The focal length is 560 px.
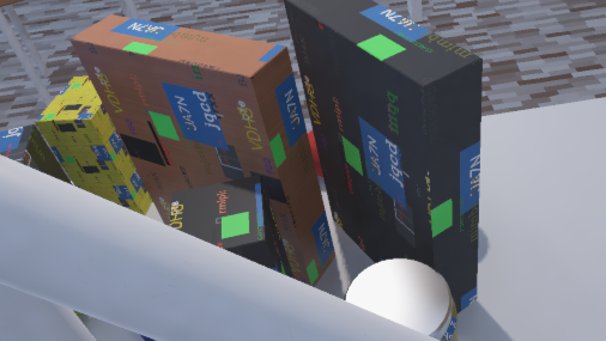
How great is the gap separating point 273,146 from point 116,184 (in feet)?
1.028

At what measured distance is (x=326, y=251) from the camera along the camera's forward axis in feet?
2.087

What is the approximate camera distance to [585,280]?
1.844 ft

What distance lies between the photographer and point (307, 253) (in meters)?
0.600

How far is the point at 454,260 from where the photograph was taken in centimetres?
50.9

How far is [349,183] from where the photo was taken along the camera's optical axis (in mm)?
593

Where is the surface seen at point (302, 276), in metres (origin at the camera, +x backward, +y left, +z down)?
(-0.623, -0.001, 0.117)

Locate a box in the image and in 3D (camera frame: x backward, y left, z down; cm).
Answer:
(393, 131), at (-44.5, -7.2, -3.1)

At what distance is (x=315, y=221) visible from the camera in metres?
0.599

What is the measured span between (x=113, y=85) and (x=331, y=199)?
260mm

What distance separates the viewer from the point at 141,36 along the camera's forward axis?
1.781 feet

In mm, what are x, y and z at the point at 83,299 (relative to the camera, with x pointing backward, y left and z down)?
(-207, 74, 44)

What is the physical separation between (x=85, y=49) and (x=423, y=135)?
0.336 metres

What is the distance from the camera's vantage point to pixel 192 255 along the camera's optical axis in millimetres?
215
